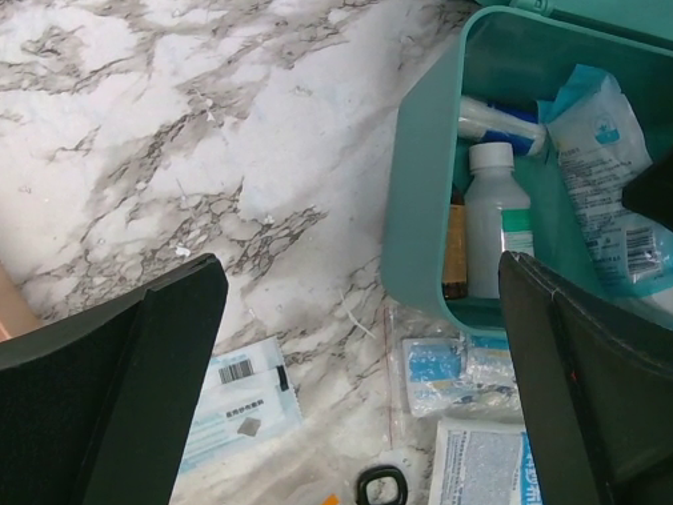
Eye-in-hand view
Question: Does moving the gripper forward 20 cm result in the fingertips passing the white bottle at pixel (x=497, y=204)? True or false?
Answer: True

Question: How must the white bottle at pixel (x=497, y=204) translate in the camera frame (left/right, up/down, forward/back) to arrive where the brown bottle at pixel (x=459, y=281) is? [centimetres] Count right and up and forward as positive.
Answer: (-2.5, -4.7, -0.7)

